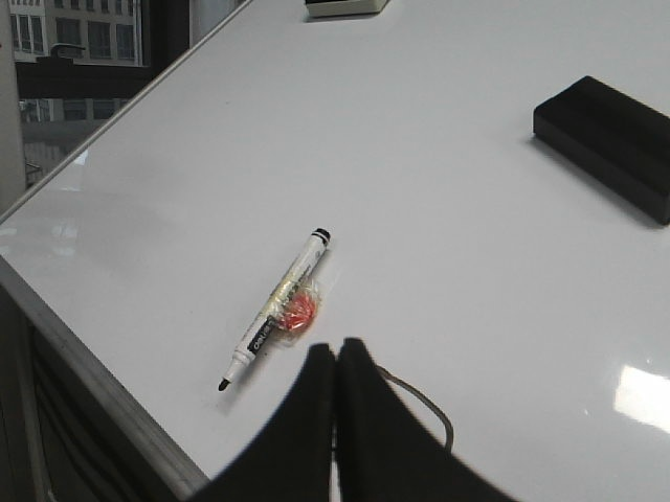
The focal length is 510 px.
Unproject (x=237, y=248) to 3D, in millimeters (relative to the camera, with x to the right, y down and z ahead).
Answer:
(-90, 7, 452)

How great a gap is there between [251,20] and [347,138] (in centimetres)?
37.4

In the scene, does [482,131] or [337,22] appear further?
[337,22]

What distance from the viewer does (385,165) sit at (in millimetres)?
448

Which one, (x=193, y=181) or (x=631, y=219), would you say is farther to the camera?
(x=193, y=181)

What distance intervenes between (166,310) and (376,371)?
0.373m

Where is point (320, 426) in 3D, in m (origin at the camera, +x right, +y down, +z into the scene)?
(-0.003, 0.029, 0.080)

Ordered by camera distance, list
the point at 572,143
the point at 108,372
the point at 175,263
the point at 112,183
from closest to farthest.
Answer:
the point at 572,143
the point at 108,372
the point at 175,263
the point at 112,183

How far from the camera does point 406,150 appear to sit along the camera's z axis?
0.450m

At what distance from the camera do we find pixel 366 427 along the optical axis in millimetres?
79

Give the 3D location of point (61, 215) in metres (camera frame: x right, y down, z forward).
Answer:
(-0.327, -0.028, 0.608)

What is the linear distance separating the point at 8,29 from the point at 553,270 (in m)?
0.654

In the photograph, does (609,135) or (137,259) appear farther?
(137,259)

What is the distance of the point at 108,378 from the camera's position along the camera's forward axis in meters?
0.411

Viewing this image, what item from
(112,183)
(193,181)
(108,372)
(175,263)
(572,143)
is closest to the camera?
(572,143)

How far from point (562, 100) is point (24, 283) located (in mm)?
542

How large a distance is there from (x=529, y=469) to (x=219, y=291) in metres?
0.265

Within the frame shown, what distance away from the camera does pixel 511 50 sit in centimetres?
48.2

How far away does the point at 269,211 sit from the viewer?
467 mm

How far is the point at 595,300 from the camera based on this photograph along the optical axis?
1.008ft

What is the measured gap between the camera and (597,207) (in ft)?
1.131

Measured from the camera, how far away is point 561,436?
270mm

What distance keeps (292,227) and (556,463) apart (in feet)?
0.869
